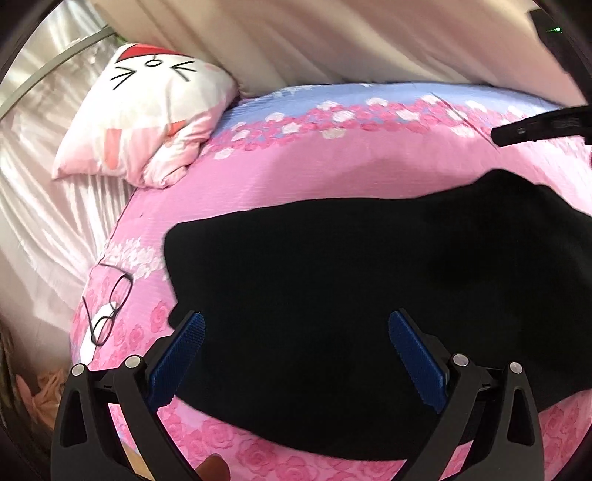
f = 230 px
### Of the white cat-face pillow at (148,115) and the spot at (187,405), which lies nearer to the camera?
The spot at (187,405).

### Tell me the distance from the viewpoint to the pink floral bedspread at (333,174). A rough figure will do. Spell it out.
Twenty-five centimetres.

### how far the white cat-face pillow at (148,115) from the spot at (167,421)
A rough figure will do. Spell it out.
Forty-seven centimetres.

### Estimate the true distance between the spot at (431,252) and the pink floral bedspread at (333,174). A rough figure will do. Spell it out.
Fourteen centimetres.

